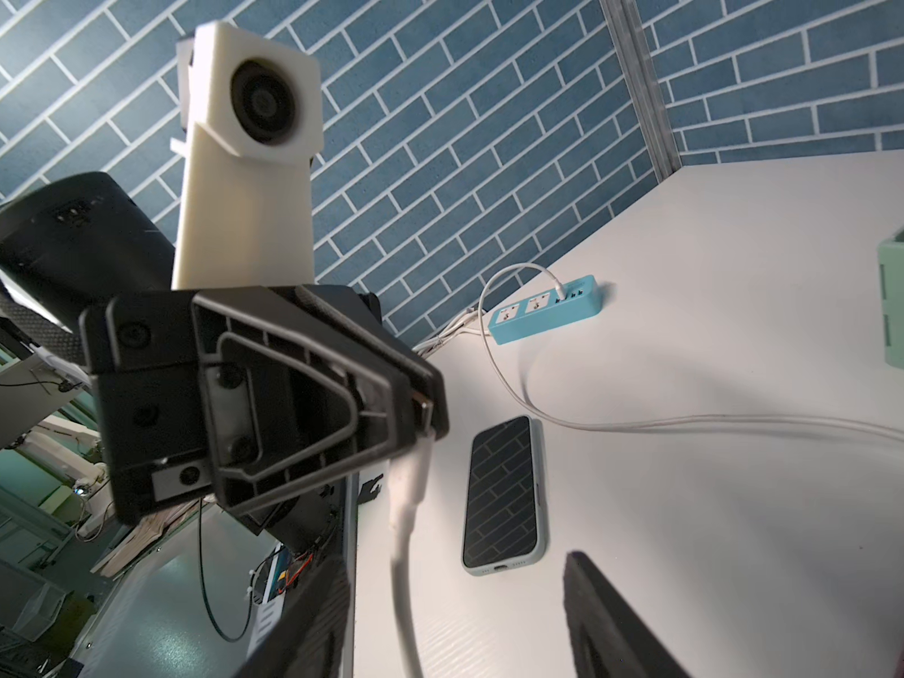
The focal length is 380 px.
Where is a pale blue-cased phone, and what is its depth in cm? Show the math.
Pixel: (502, 493)
Edge pixels: (498, 424), (505, 569)
Span in the image = sqrt((505 - 498)**2 + (569 - 424)**2) = 145 px
Real span ~ 14.1 cm
Depth = focal length * real span / span in the image = 380 * 14.1 / 145 = 37.0 cm
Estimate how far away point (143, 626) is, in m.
0.553
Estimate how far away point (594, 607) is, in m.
0.074
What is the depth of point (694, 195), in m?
0.576
